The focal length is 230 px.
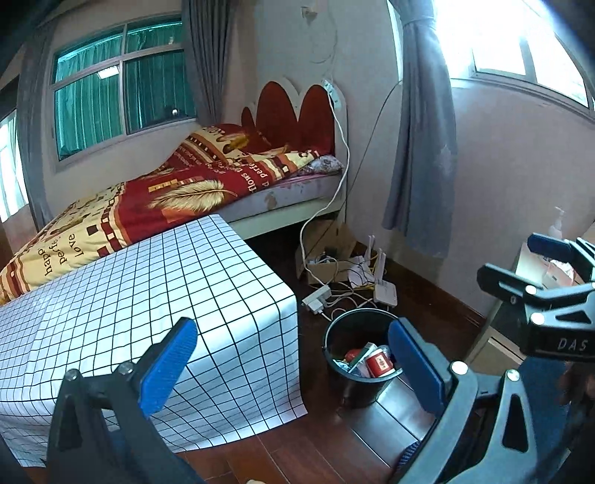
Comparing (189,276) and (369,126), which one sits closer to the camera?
(189,276)

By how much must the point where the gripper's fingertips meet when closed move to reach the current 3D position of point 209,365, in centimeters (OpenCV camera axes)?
(-13.7, 15.3, 20.4)

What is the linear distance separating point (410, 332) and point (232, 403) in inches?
19.59

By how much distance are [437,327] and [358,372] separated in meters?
0.501

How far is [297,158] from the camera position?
98.8 centimetres

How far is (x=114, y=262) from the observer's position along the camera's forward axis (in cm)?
56.3

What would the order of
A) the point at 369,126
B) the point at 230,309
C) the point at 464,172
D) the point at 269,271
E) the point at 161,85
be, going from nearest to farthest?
the point at 230,309
the point at 269,271
the point at 464,172
the point at 369,126
the point at 161,85

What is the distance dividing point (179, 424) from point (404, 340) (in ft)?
1.806

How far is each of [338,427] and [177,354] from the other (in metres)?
0.660

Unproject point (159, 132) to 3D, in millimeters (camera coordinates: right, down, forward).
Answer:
(-1243, -1154, 1676)

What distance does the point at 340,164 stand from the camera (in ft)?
3.512

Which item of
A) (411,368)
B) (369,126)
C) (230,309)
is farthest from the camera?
(369,126)

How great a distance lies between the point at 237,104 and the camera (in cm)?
189.7

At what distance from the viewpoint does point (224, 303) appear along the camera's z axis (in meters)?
0.391

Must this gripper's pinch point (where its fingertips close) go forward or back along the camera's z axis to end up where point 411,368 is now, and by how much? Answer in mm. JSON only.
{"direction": "back", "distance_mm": 49}

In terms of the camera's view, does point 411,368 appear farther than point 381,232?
No

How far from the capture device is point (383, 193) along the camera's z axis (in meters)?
1.004

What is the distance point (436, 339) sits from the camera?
0.728m

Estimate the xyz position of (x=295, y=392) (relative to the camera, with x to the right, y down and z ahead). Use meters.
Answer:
(0.014, 0.391, 0.557)

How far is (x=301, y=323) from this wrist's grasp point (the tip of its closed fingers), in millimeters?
806

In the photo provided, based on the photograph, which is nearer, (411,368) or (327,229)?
(411,368)

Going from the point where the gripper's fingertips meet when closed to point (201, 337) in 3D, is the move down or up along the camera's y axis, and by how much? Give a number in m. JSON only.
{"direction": "down", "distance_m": 0.098}

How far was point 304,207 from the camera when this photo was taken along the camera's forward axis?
1088 mm

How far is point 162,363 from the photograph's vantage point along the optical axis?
3.10 inches

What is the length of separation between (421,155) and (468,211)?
29.4cm

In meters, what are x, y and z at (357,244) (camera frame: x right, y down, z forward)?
(0.388, -0.059, 1.279)

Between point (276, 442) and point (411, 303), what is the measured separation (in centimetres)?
79.4
